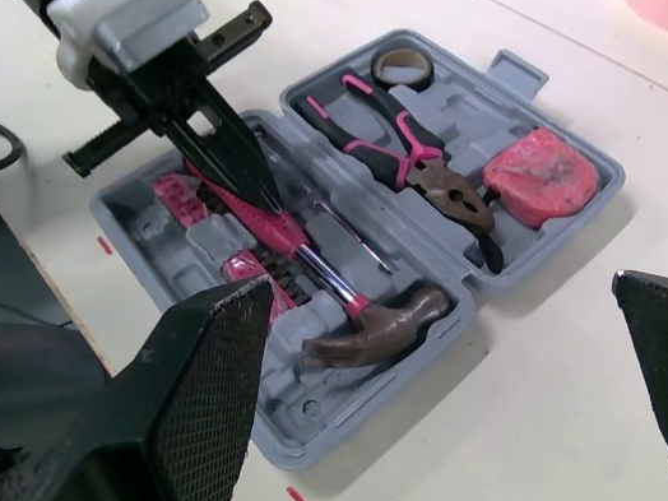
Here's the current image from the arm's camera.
Q1. How broad is the tape roll near (407, 66)? No need to be exact.
A1. That'd be about 4cm.

